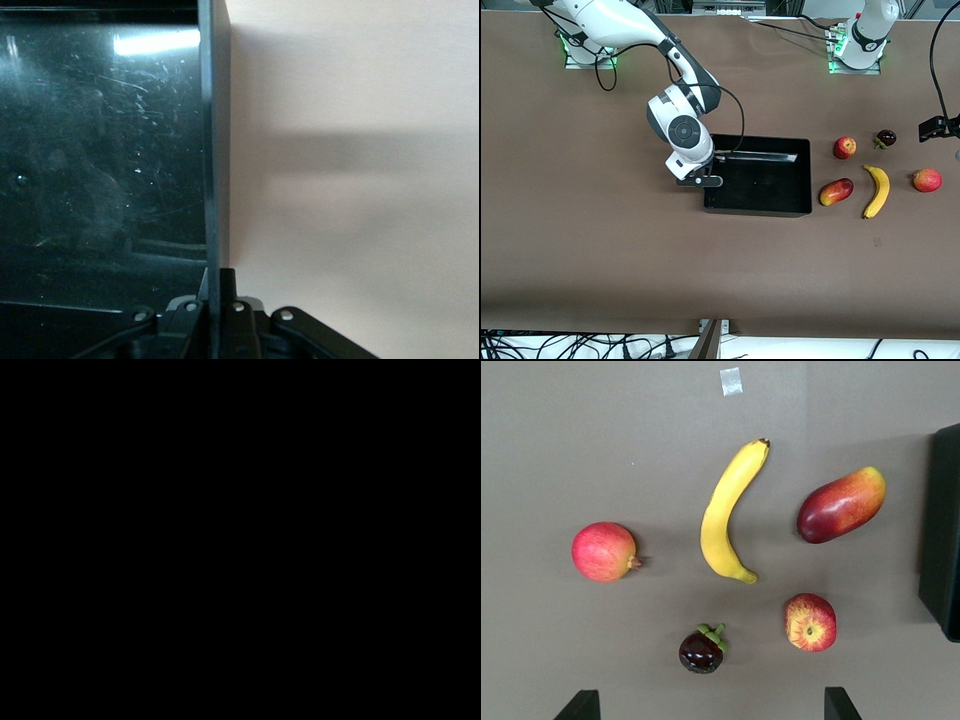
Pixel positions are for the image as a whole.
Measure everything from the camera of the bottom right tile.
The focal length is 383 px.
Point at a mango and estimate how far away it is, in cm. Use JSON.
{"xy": [841, 505], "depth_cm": 44.7}
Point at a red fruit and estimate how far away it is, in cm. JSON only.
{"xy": [603, 552], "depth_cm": 46.1}
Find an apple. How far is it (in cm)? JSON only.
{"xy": [812, 622], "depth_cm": 48.4}
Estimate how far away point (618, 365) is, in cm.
46.5
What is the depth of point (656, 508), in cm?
51.2
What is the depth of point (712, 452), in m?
0.490
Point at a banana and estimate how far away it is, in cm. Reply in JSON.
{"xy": [728, 512], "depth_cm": 47.7}
